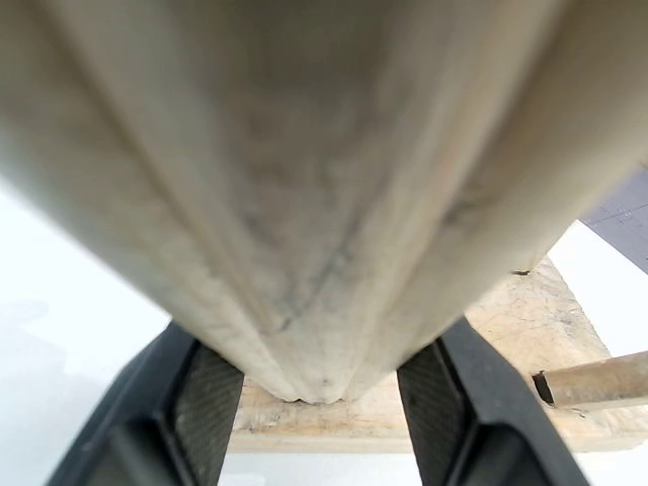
Q: Who is nearer to the camera, the point at (383, 24) or the point at (213, 264)?
A: Pretty sure it's the point at (383, 24).
Q: From where this photo was taken, how far away is the point at (309, 417)?
A: About 0.101 meters.
Q: Which of the point at (580, 386) and the point at (564, 33) is the camera farther from?
A: The point at (580, 386) sits farther back.
Q: distance from camera to the point at (509, 370)?
A: It's 0.061 meters away.
